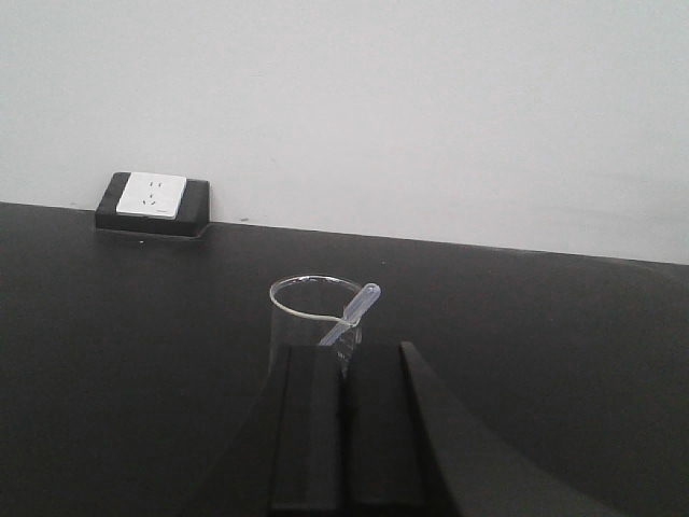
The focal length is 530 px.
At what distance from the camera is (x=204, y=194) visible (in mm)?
825

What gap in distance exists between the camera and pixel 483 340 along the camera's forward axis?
547 mm

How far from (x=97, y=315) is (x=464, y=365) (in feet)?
1.142

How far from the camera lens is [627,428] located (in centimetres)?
42.1

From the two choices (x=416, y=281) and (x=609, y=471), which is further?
(x=416, y=281)

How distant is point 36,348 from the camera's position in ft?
1.443

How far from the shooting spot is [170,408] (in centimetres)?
38.2

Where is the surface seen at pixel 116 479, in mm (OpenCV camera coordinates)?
(-132, 138, 310)

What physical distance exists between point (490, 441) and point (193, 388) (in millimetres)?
364

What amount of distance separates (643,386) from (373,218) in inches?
18.36

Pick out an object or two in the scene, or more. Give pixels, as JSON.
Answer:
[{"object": "beaker", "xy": [314, 312]}]

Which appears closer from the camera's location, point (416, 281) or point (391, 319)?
point (391, 319)

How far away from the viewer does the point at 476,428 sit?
8.6 centimetres

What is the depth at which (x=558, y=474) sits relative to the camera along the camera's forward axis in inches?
14.35

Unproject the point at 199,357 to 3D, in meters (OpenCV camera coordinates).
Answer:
(-0.123, 0.099, 0.453)

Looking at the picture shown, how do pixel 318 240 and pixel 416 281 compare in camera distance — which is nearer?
pixel 416 281

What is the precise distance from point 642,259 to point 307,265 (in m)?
0.568

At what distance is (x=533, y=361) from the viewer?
1.686 feet
